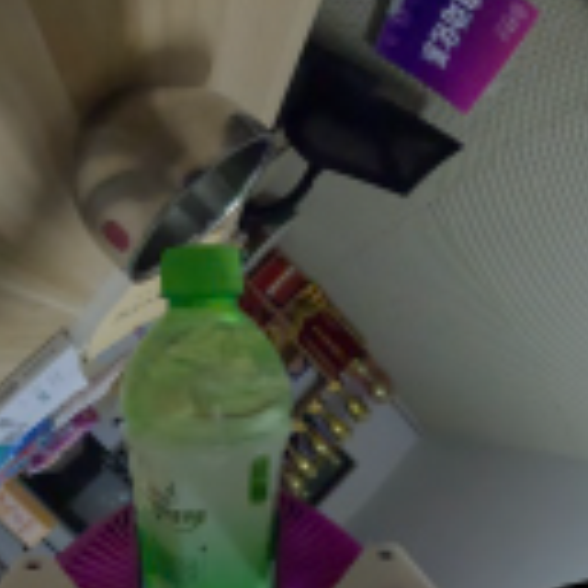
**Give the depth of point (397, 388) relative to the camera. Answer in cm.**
343.9 cm

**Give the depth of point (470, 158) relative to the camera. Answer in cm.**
141.9 cm

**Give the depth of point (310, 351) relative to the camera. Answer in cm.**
327.4 cm

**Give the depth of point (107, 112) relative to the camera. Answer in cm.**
13.2 cm

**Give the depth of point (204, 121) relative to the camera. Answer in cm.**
12.9 cm

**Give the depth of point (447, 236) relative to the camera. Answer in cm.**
182.5 cm

